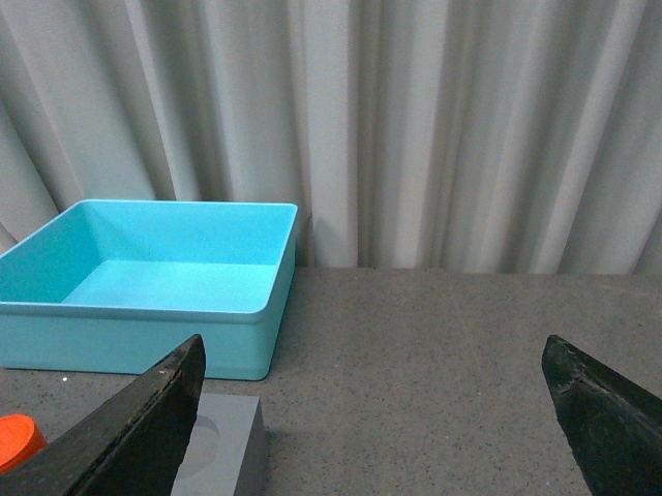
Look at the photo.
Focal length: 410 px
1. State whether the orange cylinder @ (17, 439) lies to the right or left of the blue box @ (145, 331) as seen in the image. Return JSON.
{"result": "left"}
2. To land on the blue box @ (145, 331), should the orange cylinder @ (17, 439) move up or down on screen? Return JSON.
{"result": "up"}
